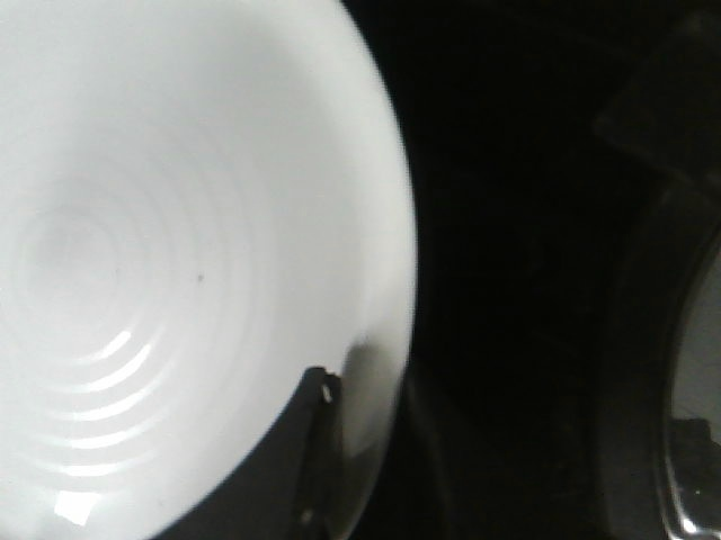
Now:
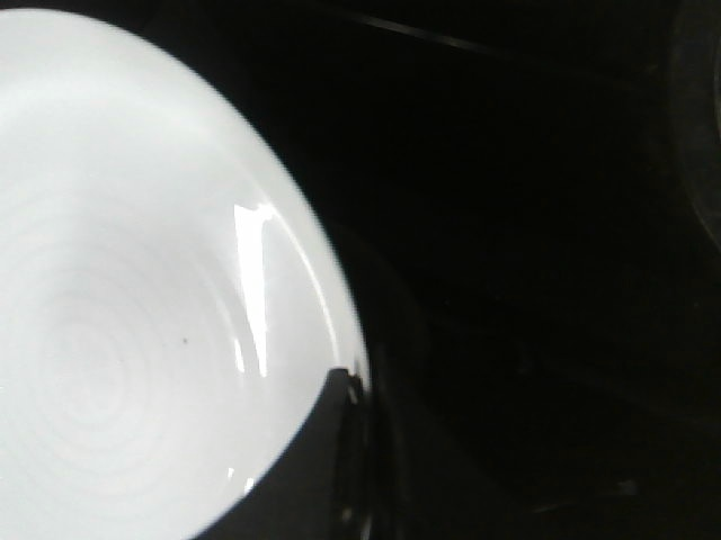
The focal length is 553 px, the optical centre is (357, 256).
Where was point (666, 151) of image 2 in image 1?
[589, 445]
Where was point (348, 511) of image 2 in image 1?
on the gripper
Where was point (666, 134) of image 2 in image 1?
[592, 422]
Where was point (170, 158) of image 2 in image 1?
out of view
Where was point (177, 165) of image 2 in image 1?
out of view
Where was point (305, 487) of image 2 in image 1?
on the gripper
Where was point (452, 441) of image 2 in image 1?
on the gripper
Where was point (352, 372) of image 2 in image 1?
on the gripper
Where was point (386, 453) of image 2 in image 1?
on the gripper
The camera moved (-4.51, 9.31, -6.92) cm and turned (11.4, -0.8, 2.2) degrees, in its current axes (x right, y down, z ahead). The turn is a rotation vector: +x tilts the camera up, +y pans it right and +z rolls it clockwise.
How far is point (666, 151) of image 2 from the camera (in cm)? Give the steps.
Match in image 1: (589, 445)
Lens distortion: small
With the camera's turn undone = (589, 445) rotated by (-11.4, 0.8, -2.2) degrees = (631, 570)
Disparity in y = 570 − 151 = 419 px
Pixels from centre = 570 − 256 = 314 px
Depth = (focal length × move down − pixels from centre × move ahead) / disparity = (553 × 9.31 − 314 × (-6.92)) / 419 = (5148.43 − (-2172.88)) / 419 = 7321.31 / 419 = 17.5 cm
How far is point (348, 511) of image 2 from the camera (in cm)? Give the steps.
Match in image 1: it moves with the camera, so can't triangulate
Depth ≈ 6.9 cm
